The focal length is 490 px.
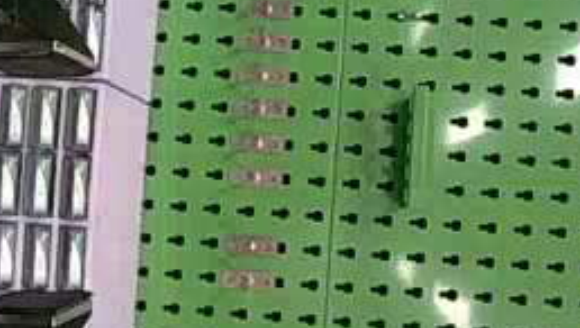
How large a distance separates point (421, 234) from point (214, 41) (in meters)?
0.41

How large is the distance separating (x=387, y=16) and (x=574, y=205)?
1.247ft

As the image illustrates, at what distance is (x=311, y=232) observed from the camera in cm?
69.6

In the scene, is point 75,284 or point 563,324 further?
point 563,324

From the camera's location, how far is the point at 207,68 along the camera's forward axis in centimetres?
72.3

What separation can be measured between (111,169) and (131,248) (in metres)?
0.14

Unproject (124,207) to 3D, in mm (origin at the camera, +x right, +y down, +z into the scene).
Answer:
(-220, 59, 651)

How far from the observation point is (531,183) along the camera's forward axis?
0.68 meters

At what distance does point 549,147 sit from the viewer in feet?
2.24

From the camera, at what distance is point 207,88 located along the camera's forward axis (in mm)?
721

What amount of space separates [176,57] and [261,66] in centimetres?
12.8

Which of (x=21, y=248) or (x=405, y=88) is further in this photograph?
(x=405, y=88)

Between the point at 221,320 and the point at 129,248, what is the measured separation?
0.545 ft

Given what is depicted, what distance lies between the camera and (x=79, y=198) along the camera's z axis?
1.831ft

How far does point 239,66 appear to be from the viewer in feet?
2.36

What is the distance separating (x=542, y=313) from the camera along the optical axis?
666mm

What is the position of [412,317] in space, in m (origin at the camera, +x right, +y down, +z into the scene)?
(0.174, 0.219, 0.677)

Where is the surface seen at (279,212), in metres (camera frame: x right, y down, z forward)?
(-0.015, 0.073, 0.726)

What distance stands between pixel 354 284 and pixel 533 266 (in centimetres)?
25.6

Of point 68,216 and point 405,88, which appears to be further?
point 405,88

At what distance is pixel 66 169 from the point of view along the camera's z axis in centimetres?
56.0
